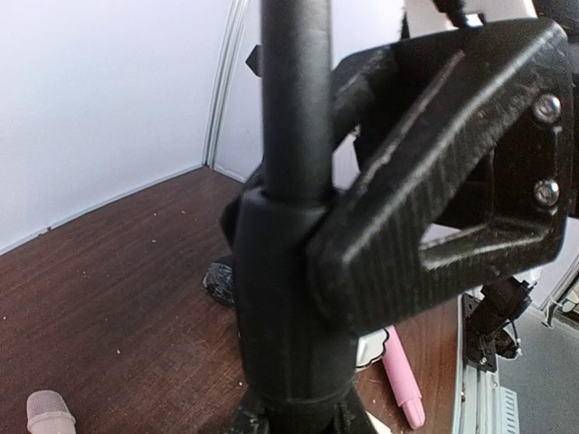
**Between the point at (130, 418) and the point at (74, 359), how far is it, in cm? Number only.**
10.1

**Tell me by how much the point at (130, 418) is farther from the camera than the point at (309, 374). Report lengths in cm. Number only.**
18.6

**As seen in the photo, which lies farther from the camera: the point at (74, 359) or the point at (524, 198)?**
point at (74, 359)

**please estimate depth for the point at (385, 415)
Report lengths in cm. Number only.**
31.6

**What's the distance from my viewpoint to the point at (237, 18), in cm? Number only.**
64.4

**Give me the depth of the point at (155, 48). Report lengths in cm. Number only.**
50.4

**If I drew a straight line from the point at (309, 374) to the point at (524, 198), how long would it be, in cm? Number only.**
7.0

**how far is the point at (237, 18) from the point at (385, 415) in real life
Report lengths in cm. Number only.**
87.1

